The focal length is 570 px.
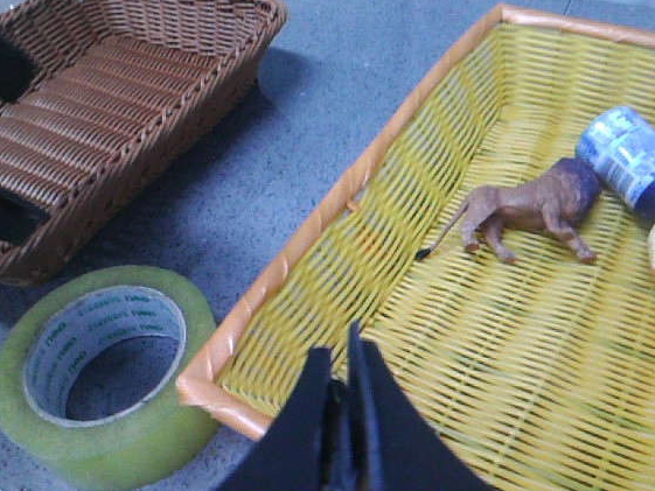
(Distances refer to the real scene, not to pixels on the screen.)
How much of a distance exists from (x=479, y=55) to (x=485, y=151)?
0.236 feet

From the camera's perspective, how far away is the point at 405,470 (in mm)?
72

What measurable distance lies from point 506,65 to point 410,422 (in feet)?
1.405

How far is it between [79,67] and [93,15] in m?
0.059

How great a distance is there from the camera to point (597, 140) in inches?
15.03

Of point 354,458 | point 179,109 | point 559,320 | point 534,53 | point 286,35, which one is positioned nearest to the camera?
point 354,458

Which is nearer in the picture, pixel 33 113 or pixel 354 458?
pixel 354 458

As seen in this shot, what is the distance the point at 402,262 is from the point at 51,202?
26.0 cm

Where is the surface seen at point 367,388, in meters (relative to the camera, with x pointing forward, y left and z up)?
(0.093, -0.006, -0.023)

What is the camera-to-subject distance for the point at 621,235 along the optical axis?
37.7 centimetres

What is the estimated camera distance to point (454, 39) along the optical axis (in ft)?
1.853

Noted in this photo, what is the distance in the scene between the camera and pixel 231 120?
498 mm

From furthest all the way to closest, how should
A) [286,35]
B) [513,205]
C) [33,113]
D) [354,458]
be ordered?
[286,35] → [33,113] → [513,205] → [354,458]

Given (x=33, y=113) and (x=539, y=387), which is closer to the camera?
(x=539, y=387)

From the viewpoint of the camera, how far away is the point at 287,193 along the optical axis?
1.419 ft

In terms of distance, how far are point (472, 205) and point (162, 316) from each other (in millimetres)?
203

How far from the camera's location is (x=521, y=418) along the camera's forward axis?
0.297 m

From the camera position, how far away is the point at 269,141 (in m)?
0.475

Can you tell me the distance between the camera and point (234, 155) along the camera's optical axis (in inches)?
18.32

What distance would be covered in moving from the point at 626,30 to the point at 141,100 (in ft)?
1.285

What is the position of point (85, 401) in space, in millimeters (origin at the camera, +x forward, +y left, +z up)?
(334, 138, -89)

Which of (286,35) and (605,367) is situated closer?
(605,367)

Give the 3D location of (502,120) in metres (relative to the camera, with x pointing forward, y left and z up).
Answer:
(0.458, -0.140, 0.100)
